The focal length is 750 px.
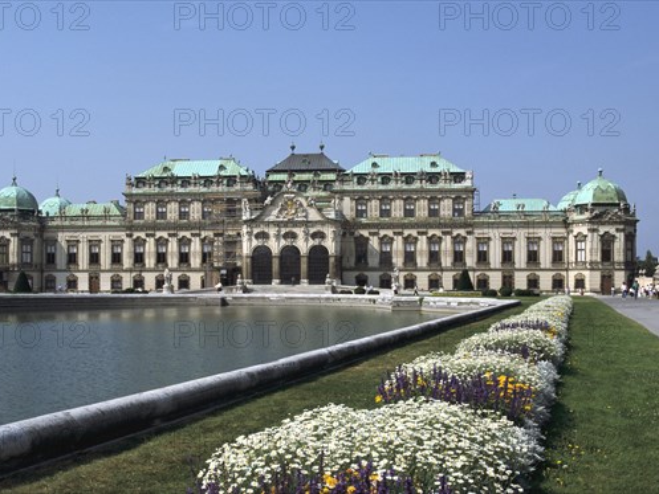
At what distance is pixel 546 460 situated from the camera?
11195 mm

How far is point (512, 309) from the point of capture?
168 ft

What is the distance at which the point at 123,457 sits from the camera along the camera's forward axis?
10.9 metres

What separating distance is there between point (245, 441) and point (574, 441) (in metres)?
6.08

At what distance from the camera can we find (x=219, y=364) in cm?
2637

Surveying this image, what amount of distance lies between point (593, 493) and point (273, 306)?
204ft

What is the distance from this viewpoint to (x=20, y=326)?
45.3 m

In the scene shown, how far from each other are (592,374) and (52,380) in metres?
16.1

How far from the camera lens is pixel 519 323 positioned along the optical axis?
25.8 m

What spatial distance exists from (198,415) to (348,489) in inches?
269

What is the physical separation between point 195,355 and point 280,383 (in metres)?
13.0

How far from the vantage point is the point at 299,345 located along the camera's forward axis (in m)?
32.7

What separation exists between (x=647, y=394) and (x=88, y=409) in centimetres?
1233

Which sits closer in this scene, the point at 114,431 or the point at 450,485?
the point at 450,485

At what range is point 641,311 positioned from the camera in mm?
50587

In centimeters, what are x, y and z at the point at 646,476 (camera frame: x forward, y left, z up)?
(1072, -445, -323)

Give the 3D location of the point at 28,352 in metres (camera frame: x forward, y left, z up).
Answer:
(30.65, 12.45, -4.39)

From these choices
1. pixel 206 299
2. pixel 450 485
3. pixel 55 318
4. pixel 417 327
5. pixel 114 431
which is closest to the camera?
pixel 450 485

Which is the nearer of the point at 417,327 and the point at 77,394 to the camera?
the point at 77,394

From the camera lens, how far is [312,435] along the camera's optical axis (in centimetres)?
948

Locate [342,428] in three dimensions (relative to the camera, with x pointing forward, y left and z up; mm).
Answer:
(9589, -168, -2318)

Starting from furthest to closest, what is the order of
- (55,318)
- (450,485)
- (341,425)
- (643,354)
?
(55,318) → (643,354) → (341,425) → (450,485)
